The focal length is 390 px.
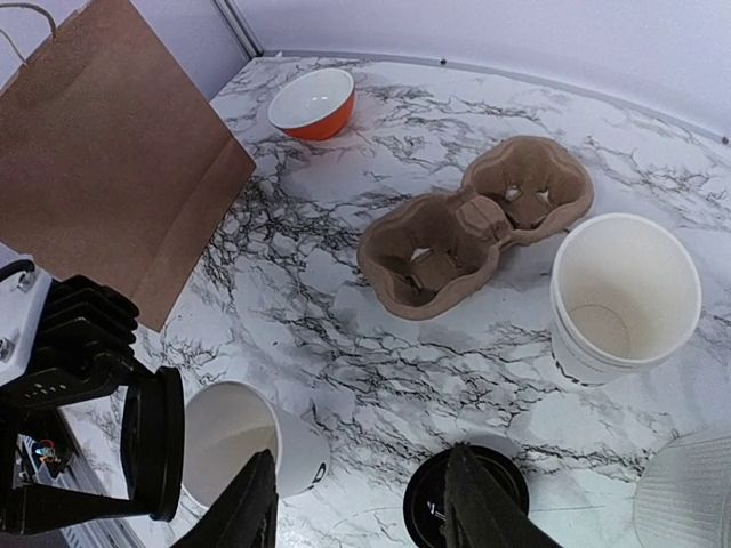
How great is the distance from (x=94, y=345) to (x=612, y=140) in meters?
0.47

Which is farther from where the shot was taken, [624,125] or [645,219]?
[624,125]

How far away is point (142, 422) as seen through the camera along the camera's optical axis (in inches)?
6.24

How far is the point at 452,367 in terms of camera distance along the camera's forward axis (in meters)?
0.31

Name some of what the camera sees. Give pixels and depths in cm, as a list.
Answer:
- orange bowl (312, 103): 50.3 cm

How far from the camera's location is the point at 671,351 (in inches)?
5.76

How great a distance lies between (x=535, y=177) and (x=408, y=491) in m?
0.30

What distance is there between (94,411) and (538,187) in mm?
588

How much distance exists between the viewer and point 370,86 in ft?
1.71

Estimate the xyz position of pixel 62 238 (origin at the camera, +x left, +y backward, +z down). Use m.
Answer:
(0.282, -0.305, -0.032)

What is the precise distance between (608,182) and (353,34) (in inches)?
18.38

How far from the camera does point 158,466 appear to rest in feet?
0.50

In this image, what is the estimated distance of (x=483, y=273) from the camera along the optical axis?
0.29m

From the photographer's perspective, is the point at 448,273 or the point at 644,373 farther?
the point at 448,273

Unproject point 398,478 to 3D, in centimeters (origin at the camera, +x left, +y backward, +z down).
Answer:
(-3.3, -28.0, 16.4)

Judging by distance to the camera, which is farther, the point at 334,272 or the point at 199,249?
the point at 199,249

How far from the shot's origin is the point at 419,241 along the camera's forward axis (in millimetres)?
355

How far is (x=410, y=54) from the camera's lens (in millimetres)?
554
